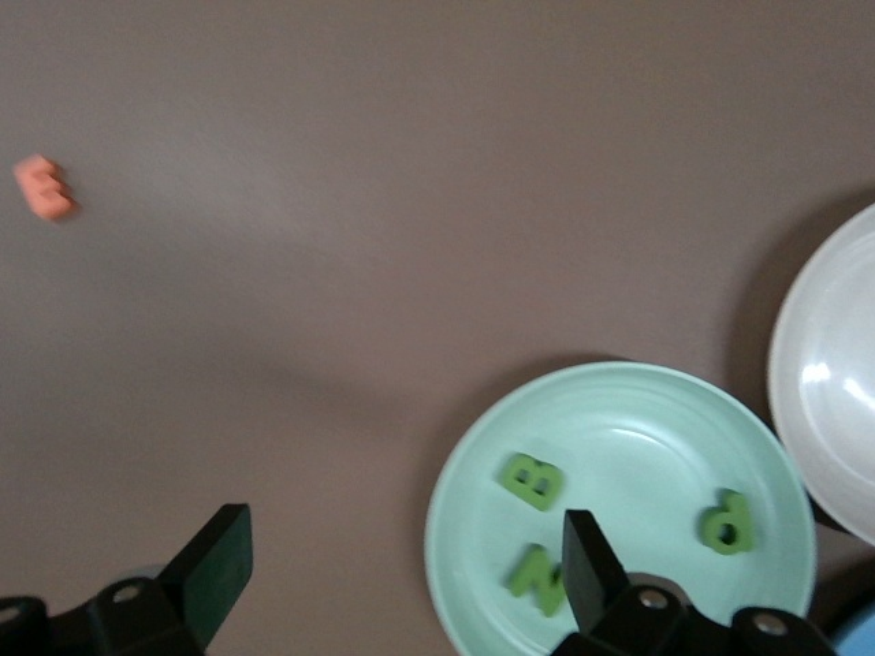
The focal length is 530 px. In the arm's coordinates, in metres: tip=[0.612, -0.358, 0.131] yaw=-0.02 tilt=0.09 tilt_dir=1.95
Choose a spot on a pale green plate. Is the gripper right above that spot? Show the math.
Pale green plate: pixel (643, 425)
Spot straight below the gripper: (433, 442)
Offset right in the image ≈ 0.116 m
Offset up in the image ≈ 0.010 m
Image right, in the arm's axes = (cos(yaw), sin(yaw)) = (cos(-0.02), sin(-0.02)) = (1.000, -0.020)
Image up, in the arm's axes = (-sin(yaw), cos(yaw)) = (0.020, 1.000)
Move = offset right × image right + offset up × image up = 0.116 × (1.000, -0.020) + 0.010 × (0.020, 1.000) = (0.116, 0.008) m
Target = tip + move = (0.612, -0.358) + (0.116, 0.008) = (0.728, -0.350) m
Length of the move = √(0.116² + 0.008²) = 0.116 m
Lined up (within 0.02 m)? 0.116 ≥ 0.02, so no
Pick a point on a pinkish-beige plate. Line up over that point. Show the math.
Pinkish-beige plate: pixel (834, 371)
Spot straight below the gripper: (433, 442)
Offset right in the image ≈ 0.217 m
Offset up in the image ≈ 0.039 m
Image right, in the arm's axes = (cos(yaw), sin(yaw)) = (cos(-0.02), sin(-0.02)) = (1.000, -0.020)
Image up, in the arm's axes = (-sin(yaw), cos(yaw)) = (0.020, 1.000)
Move = offset right × image right + offset up × image up = 0.217 × (1.000, -0.020) + 0.039 × (0.020, 1.000) = (0.218, 0.035) m
Target = tip + move = (0.612, -0.358) + (0.218, 0.035) = (0.830, -0.323) m
Length of the move = √(0.218² + 0.035²) = 0.221 m
Already lined up (within 0.02 m)? 0.221 ≥ 0.02, so no
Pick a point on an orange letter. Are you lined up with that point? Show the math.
Orange letter: pixel (44, 186)
Spot straight below the gripper: (433, 442)
Offset right in the image ≈ -0.224 m
Offset up in the image ≈ 0.152 m
Image right, in the arm's axes = (cos(yaw), sin(yaw)) = (cos(-0.02), sin(-0.02)) = (1.000, -0.020)
Image up, in the arm's axes = (-sin(yaw), cos(yaw)) = (0.020, 1.000)
Move = offset right × image right + offset up × image up = -0.224 × (1.000, -0.020) + 0.152 × (0.020, 1.000) = (-0.221, 0.156) m
Target = tip + move = (0.612, -0.358) + (-0.221, 0.156) = (0.391, -0.202) m
Length of the move = √((-0.221)² + 0.156²) = 0.271 m
Lined up (within 0.02 m)? 0.271 ≥ 0.02, so no
